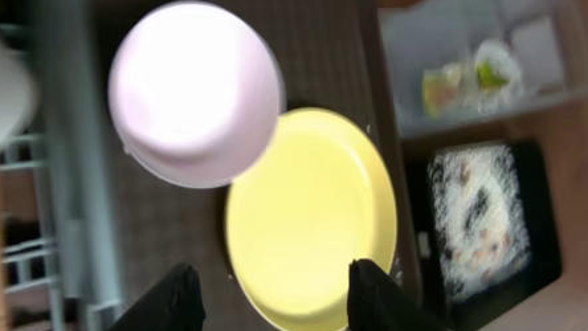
Operator: Which side of the white bowl at (194, 84) would you tap to send it toward the middle of the picture, right or left?
Robot: Left
Operator: Assuming x increases rightward, does the white bowl at (194, 84) have a smaller x-coordinate than the image's centre pixel?
Robot: Yes
